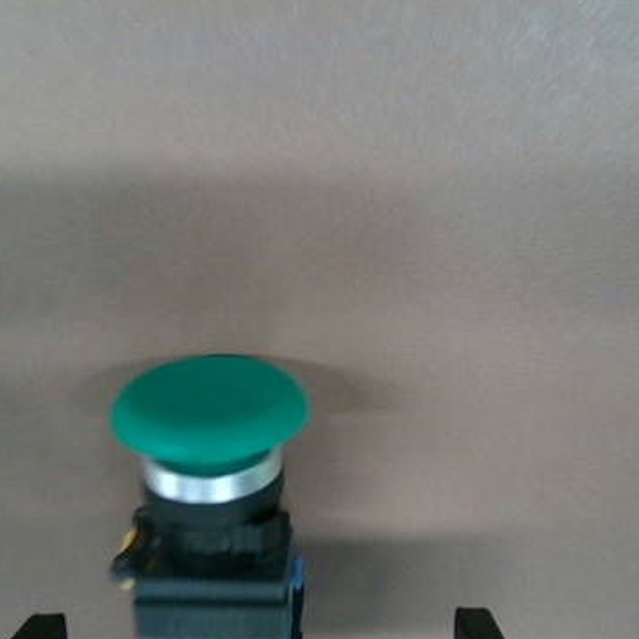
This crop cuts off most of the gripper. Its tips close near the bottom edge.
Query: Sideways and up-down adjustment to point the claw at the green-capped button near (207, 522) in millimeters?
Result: Just 9 mm to the left and 35 mm up.
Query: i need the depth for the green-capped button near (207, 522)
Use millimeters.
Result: Its depth is about 135 mm.
